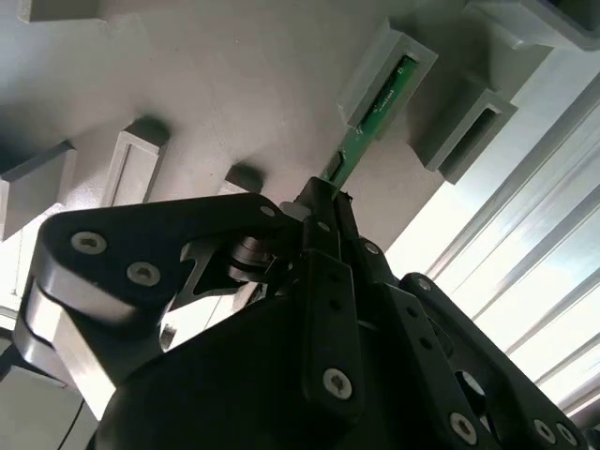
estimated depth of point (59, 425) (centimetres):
148.4
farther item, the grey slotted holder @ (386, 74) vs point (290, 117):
point (290, 117)
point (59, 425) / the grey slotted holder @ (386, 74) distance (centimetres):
189.5
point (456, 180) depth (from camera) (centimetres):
14.6
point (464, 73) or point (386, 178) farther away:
point (386, 178)
